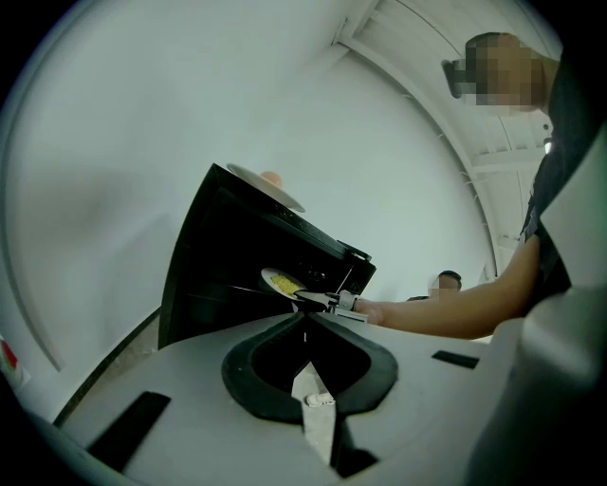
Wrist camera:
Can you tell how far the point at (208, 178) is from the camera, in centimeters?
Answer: 14.9 cm, roughly.
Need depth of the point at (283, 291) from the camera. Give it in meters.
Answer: It's roughly 0.315 m from the lens.
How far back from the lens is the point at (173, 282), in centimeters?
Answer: It's roughly 16.1 cm from the lens.
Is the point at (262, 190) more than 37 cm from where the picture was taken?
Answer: No
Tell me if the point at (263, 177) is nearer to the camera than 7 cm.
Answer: No
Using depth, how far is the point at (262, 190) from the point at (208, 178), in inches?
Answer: Close to 2.9 in.
